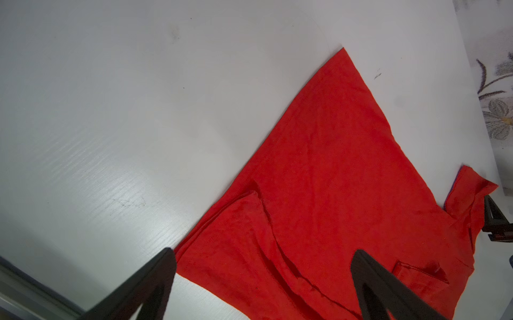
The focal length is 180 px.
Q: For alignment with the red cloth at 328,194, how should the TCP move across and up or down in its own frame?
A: Right 11.1cm / down 8.6cm.
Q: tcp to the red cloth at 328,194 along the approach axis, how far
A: 16.6cm.
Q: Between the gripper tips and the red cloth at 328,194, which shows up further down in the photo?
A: The gripper tips.
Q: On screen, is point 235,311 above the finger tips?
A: No.
